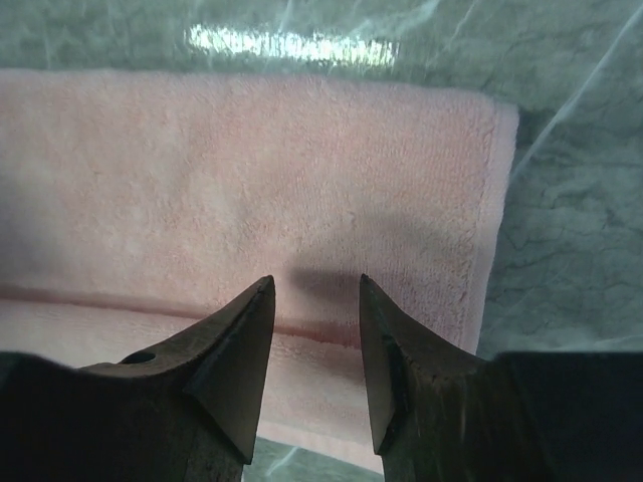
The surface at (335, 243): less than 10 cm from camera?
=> No.
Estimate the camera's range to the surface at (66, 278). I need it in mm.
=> Roughly 202 mm.
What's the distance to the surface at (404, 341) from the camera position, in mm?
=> Roughly 86 mm.
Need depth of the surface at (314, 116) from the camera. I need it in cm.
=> Roughly 14.6 cm.
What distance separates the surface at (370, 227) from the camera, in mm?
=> Roughly 149 mm.
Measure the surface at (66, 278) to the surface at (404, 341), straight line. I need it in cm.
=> Roughly 19.1 cm.
